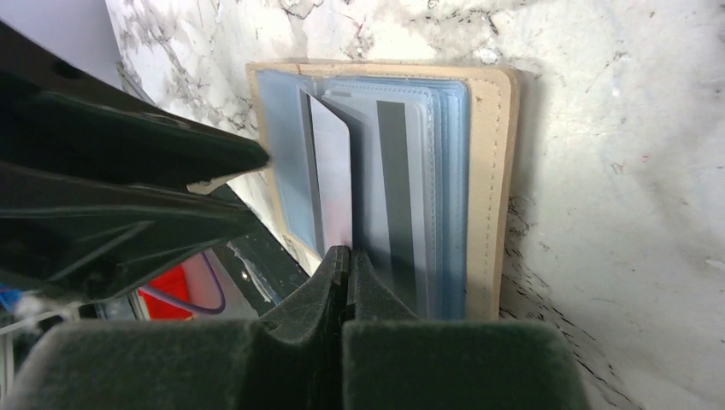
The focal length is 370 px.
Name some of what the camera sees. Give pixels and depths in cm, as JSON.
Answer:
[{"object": "silvery grey card", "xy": [333, 175], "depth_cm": 15.0}]

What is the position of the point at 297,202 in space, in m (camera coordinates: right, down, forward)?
(-0.036, -0.002, 0.198)

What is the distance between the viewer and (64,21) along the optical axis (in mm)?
521

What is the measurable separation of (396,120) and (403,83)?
11 millimetres

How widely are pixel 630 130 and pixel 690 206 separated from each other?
1.8cm

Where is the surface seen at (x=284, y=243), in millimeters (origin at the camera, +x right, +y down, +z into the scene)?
(-54, 24, 250)

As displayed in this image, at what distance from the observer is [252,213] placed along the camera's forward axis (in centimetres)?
14.6

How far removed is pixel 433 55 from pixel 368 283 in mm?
68

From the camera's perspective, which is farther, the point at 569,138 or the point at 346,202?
the point at 346,202

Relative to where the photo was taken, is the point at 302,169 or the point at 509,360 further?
the point at 302,169

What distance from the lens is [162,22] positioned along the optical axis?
315mm

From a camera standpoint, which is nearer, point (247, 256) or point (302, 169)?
point (302, 169)

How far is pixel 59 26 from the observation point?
0.520 m

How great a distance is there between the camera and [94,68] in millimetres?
572

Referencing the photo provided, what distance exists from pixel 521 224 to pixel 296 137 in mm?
109

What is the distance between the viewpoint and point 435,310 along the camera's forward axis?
0.127 meters

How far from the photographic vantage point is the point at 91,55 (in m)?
0.560

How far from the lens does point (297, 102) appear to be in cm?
16.1
